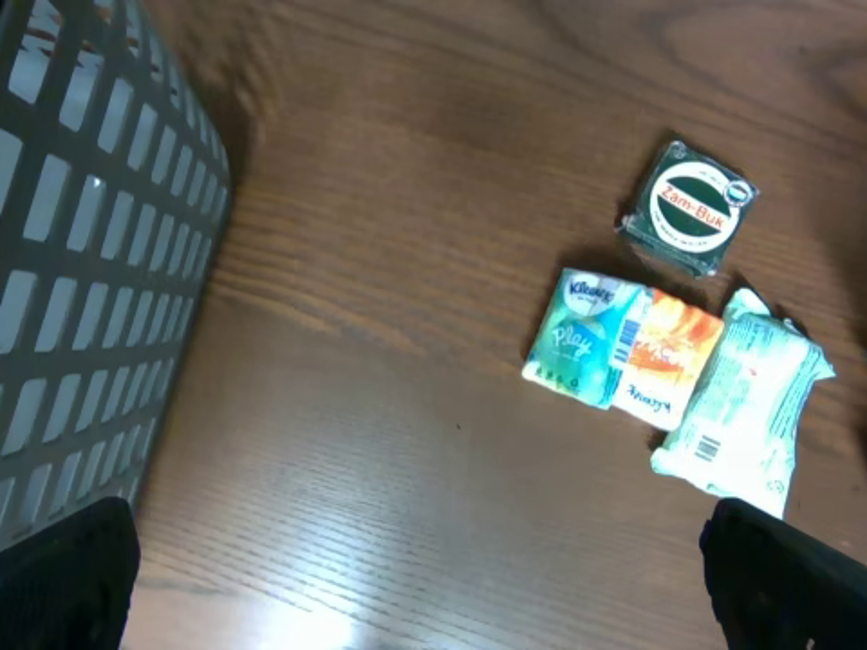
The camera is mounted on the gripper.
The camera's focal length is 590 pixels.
The camera is separated from the small green packet at column 696, row 197 by 35.8 centimetres.
The horizontal offset in the image from the tool tip to the small green packet at column 696, row 197 is 17.3 centimetres right.
Distance from the fingertips to the grey slotted basket at column 9, row 378: 16.4 centimetres.
